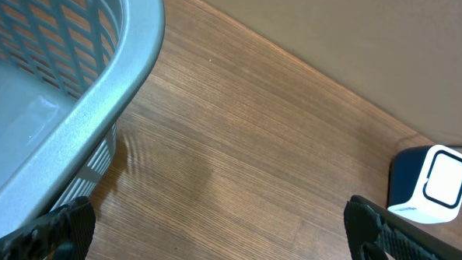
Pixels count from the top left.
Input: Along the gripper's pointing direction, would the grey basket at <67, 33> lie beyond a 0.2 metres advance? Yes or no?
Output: No
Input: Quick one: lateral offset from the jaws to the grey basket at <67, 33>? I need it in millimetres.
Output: 128 millimetres left
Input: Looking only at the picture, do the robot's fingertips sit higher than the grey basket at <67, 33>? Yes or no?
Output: No
